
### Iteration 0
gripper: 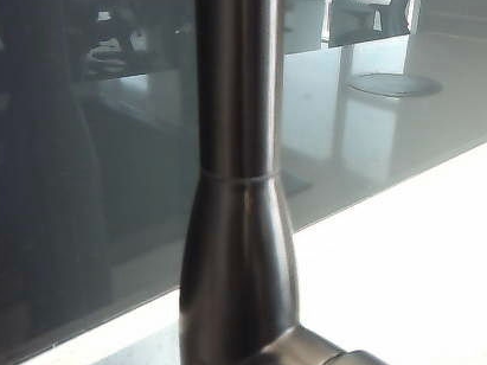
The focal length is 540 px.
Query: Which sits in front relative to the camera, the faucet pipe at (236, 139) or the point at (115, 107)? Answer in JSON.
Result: {"answer": "faucet pipe at (236, 139)"}
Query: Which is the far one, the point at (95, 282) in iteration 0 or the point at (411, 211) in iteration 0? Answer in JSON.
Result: {"answer": "point at (411, 211) in iteration 0"}

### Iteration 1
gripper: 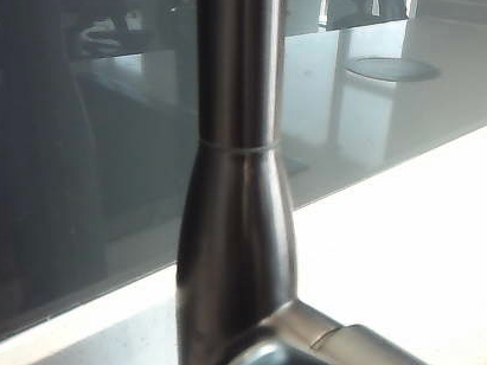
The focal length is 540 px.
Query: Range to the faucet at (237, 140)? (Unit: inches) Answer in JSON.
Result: {"answer_in": 6}
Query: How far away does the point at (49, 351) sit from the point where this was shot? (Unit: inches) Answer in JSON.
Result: {"answer_in": 8}
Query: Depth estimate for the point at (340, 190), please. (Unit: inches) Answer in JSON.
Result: {"answer_in": 13}
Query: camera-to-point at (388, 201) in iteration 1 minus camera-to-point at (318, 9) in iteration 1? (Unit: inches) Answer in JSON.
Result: {"answer_in": 3}
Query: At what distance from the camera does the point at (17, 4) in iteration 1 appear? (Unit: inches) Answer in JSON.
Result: {"answer_in": 7}

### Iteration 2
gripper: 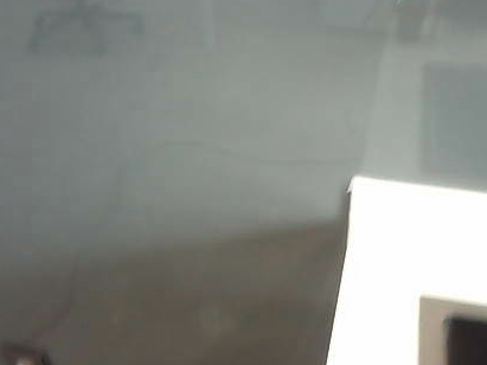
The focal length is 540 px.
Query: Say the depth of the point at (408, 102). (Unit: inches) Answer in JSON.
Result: {"answer_in": 22}
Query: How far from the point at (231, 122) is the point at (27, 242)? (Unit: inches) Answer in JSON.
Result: {"answer_in": 16}
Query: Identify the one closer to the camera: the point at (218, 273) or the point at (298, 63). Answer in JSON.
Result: {"answer": "point at (298, 63)"}
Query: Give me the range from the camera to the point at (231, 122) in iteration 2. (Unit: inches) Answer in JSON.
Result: {"answer_in": 25}
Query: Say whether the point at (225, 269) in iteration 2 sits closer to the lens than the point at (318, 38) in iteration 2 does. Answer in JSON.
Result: {"answer": false}
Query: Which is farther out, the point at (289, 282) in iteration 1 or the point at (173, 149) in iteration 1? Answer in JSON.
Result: {"answer": "point at (173, 149) in iteration 1"}
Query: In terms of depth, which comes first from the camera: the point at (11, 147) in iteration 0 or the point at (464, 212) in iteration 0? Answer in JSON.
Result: {"answer": "point at (11, 147) in iteration 0"}
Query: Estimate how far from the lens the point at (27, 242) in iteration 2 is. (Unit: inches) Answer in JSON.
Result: {"answer_in": 34}
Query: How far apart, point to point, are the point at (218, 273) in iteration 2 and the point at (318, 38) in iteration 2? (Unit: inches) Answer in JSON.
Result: {"answer_in": 15}
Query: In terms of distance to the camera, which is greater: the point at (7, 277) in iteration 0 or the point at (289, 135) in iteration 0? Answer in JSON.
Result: {"answer": "point at (289, 135) in iteration 0"}
